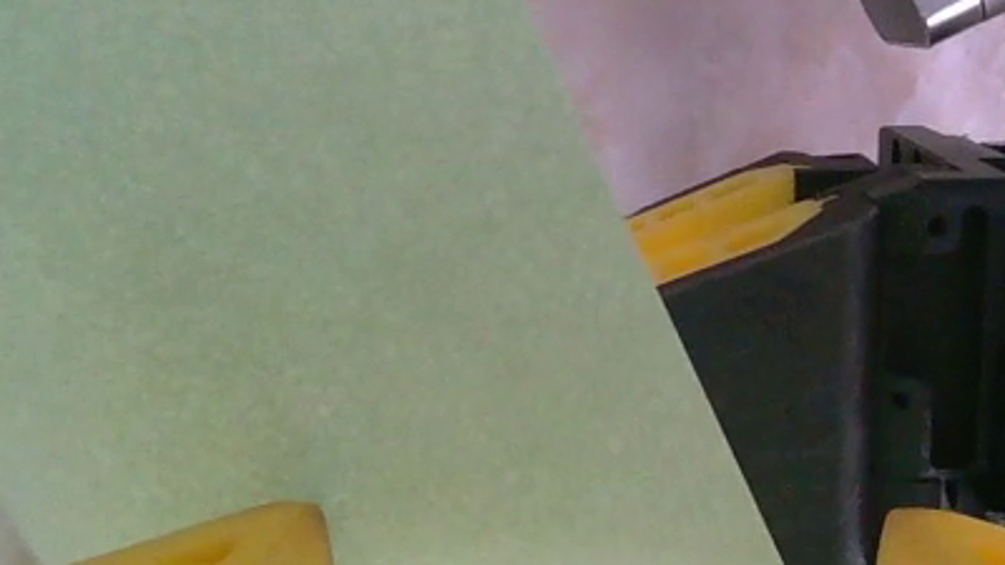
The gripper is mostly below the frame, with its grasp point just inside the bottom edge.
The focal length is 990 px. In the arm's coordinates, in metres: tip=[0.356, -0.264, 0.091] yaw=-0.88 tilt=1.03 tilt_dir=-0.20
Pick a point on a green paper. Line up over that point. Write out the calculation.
Green paper: at (202, 174)
Where the gripper would land: (536, 543)
Gap right in the image ≈ -0.030 m
Gap up in the image ≈ 0.035 m
Image right, in the arm's axes = (cos(yaw), sin(yaw)) = (cos(-0.88), sin(-0.88)) = (0.637, -0.771)
Image up, in the arm's axes = (-sin(yaw), cos(yaw)) = (0.771, 0.637)
Move = gap right × image right + gap up × image up = -0.030 × (0.637, -0.771) + 0.035 × (0.771, 0.637) = (0.008, 0.045) m
Goal = tip + move = (0.356, -0.264) + (0.008, 0.045) = (0.364, -0.219) m
Length of the move = √(0.008² + 0.045²) = 0.046 m
Lined up before the move (within 0.02 m)? 0.046 ≥ 0.02, so no
